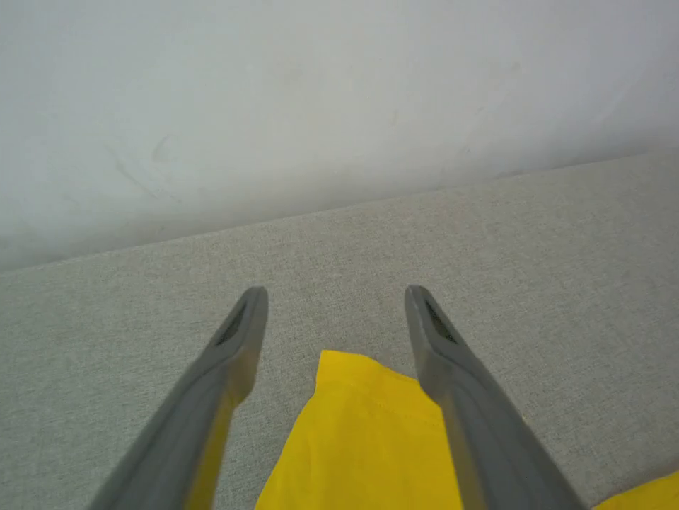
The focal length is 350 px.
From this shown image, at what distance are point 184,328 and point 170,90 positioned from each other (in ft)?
0.65

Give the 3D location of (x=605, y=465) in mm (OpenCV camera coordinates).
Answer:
(155, 123, 185)

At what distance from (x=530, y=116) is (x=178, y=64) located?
389 mm

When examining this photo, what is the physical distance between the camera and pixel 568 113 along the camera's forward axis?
43.4 cm

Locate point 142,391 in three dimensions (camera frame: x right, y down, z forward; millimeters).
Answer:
(-111, 77, 193)

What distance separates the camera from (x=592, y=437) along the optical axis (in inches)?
7.62

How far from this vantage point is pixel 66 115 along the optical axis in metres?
0.28

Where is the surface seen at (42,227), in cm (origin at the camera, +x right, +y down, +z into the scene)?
(-31.2, -2.9, 36.5)

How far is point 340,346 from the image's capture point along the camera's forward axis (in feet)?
0.71

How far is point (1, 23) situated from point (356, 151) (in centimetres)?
29.9

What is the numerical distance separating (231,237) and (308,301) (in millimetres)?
83

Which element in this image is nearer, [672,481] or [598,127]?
[672,481]

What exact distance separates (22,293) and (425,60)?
1.212 feet

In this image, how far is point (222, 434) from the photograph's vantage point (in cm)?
6.9

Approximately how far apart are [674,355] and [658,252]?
0.11 metres

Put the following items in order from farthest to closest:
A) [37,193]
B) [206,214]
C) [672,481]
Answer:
[206,214], [37,193], [672,481]

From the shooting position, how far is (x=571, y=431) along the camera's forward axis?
0.20 m

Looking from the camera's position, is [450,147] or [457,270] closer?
[457,270]

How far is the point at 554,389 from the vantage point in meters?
0.21

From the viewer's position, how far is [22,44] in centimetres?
23.3

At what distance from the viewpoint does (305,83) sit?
314 millimetres

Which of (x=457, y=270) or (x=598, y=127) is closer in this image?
(x=457, y=270)

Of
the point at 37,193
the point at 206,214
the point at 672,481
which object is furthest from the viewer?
the point at 206,214
